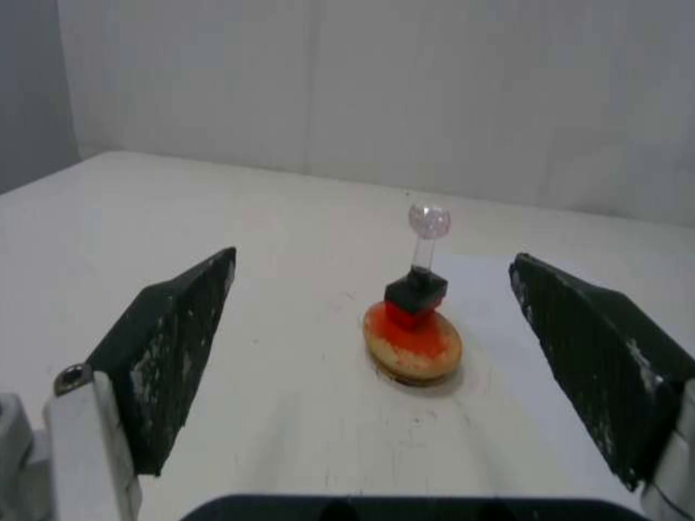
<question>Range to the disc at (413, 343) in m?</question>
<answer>0.216 m</answer>
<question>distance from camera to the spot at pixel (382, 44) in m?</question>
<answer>0.495 m</answer>
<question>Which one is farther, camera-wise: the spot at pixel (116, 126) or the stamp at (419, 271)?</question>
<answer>the spot at pixel (116, 126)</answer>
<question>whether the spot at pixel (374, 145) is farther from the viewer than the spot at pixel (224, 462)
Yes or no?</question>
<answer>yes</answer>
